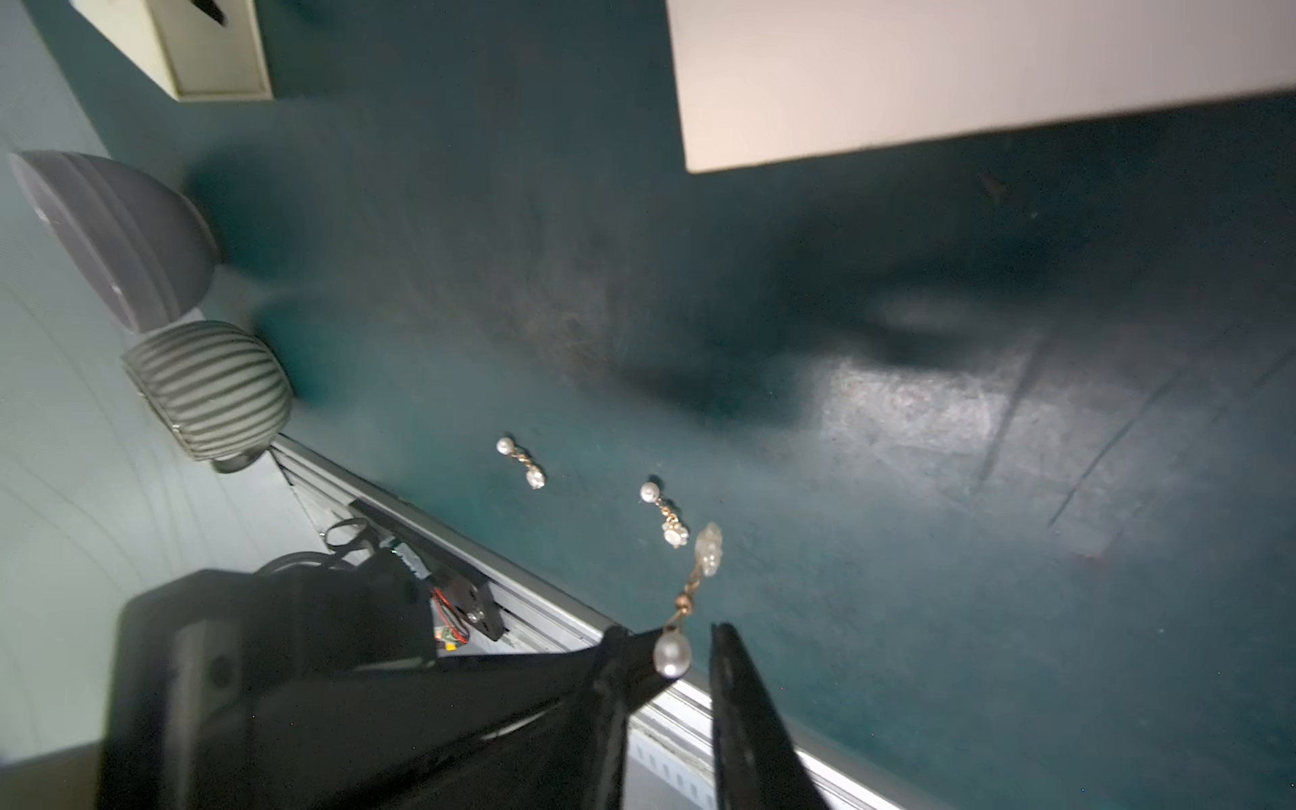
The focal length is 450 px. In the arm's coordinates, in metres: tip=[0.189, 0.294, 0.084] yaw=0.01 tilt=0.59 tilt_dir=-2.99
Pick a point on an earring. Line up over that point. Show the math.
Earring: at (506, 445)
Where the gripper would land: (782, 458)
Offset right in the picture: about -0.139 m
Offset up in the picture: about -0.050 m (measured parallel to the ground, though from here the point appears above the landing spot)
Picture right, in the arm's axes = (cos(yaw), sin(yaw)) = (cos(0.01), sin(0.01)) = (1.000, 0.010)
Picture up, in the arm's axes = (-sin(yaw), cos(yaw)) = (-0.010, 1.000)
Move = offset right * picture right + offset up * picture up = -0.139 * (1.000, 0.010) + (-0.050) * (-0.010, 1.000) = (-0.139, -0.051) m
Goal = tip + move = (0.189, 0.294) + (-0.139, -0.051) = (0.050, 0.243) m
Distance to move = sqrt((-0.139)^2 + (-0.051)^2) = 0.148 m
Lined up before the move (within 0.02 m)? 0.148 >= 0.02, so no
